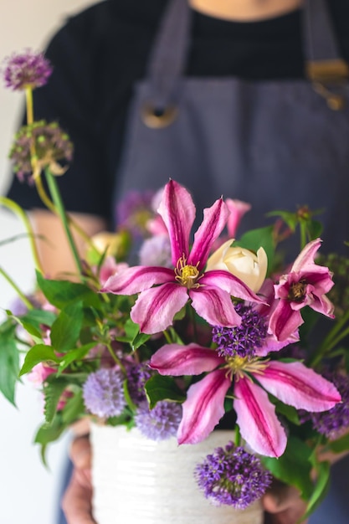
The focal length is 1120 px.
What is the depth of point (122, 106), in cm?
134.3
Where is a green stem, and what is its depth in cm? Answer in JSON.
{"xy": [63, 217], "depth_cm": 86.4}
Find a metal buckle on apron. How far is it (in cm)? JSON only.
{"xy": [158, 115], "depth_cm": 130.4}
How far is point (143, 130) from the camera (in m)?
1.30
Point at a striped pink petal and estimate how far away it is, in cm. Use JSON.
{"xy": [177, 218], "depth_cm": 73.4}
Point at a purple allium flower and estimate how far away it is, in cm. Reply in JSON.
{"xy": [232, 477], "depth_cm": 74.1}
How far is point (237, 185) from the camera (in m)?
1.27
